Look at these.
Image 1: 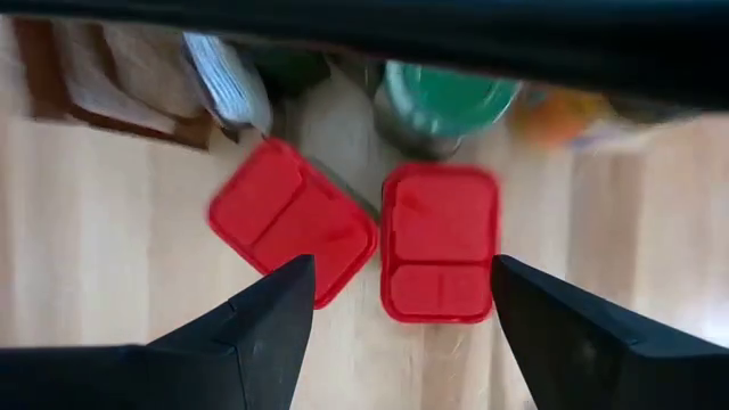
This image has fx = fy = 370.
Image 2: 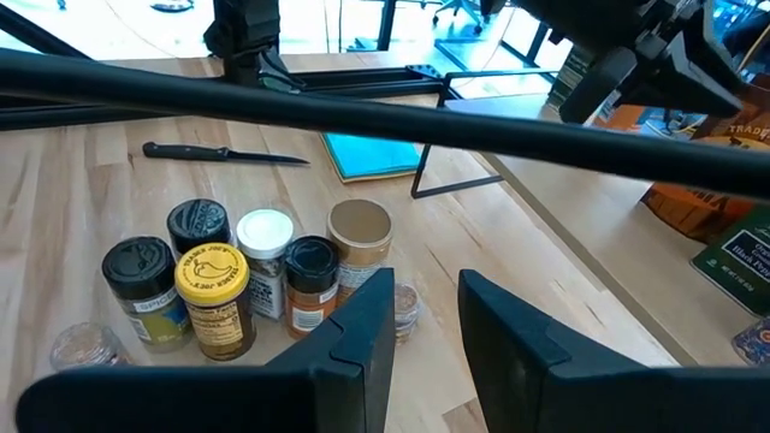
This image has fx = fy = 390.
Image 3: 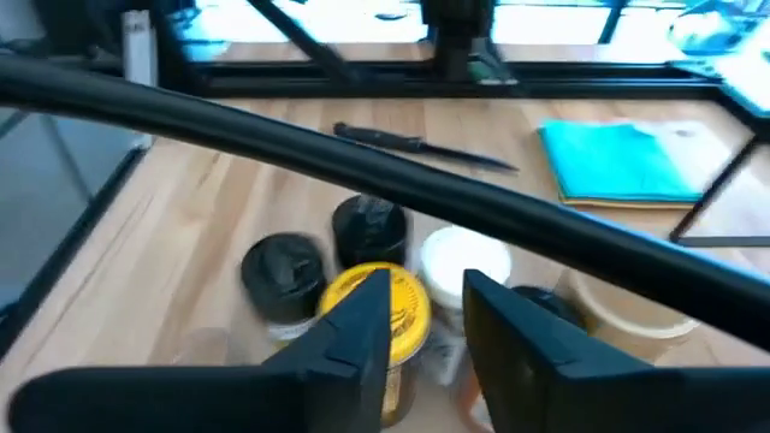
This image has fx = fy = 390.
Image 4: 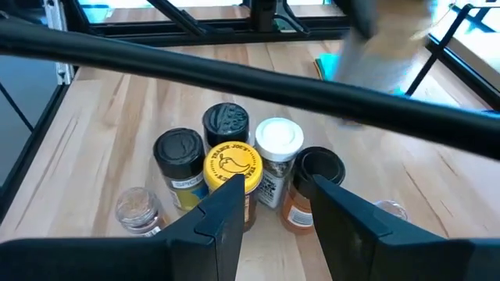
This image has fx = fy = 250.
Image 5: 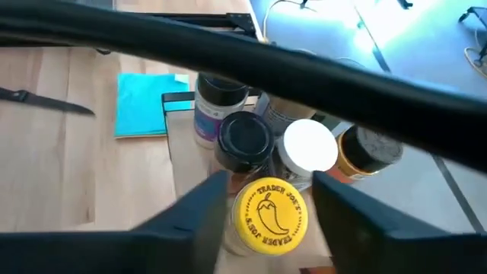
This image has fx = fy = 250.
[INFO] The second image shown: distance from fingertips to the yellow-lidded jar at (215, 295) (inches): 8.3
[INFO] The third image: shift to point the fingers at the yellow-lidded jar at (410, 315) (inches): left: 0.1, then down: 1.8
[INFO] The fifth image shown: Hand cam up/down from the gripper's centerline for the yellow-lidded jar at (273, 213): down
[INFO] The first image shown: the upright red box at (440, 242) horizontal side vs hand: right
